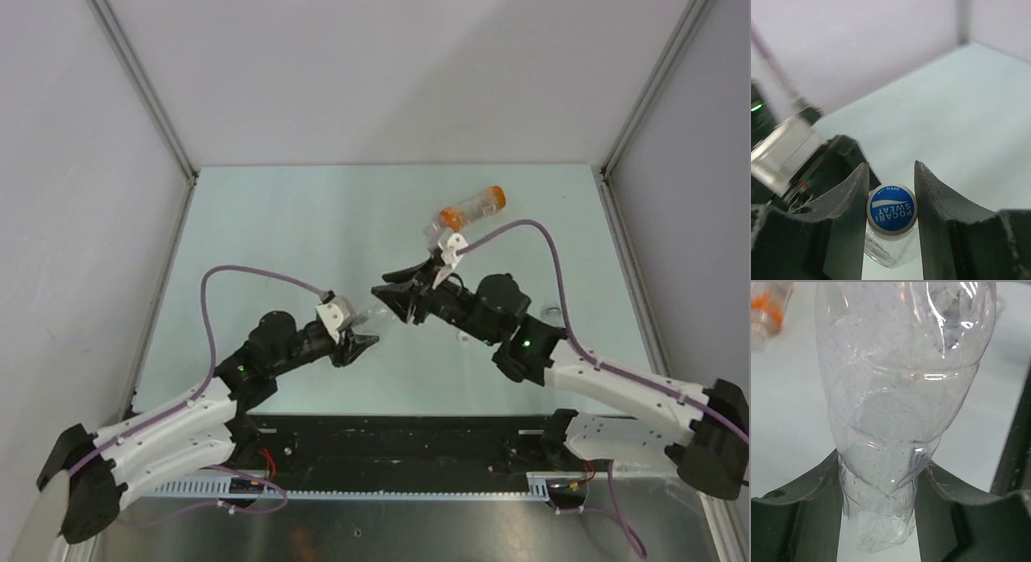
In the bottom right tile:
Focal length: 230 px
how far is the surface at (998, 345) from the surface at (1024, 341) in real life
~5.2 cm.

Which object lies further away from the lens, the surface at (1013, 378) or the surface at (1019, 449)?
The surface at (1013, 378).

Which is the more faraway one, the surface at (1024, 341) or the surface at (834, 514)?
The surface at (1024, 341).

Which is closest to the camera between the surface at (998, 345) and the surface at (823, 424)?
The surface at (823, 424).

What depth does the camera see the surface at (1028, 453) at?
~32.1 cm.

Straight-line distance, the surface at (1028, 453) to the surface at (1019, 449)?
~1.3 cm.

